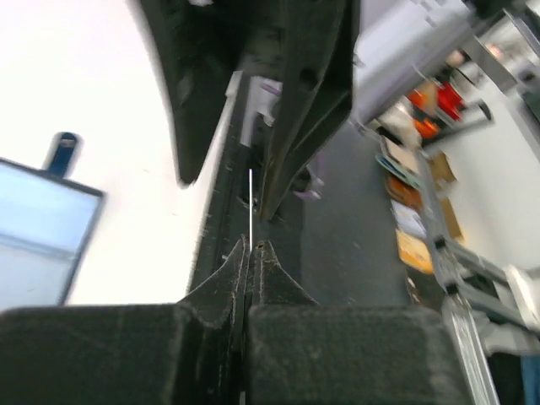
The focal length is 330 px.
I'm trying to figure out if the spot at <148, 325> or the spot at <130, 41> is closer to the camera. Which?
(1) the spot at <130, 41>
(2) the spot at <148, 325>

2

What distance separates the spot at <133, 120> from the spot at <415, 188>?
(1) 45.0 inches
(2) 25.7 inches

2

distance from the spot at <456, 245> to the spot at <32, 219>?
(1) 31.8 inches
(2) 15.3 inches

1

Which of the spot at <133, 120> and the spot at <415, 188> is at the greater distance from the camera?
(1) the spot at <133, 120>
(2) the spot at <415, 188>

2

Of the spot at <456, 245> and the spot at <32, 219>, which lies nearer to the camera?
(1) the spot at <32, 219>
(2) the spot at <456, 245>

1

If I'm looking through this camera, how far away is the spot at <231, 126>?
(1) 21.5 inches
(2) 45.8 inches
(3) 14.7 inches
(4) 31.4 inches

1

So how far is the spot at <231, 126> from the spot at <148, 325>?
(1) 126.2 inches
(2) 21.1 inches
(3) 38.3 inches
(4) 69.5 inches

2

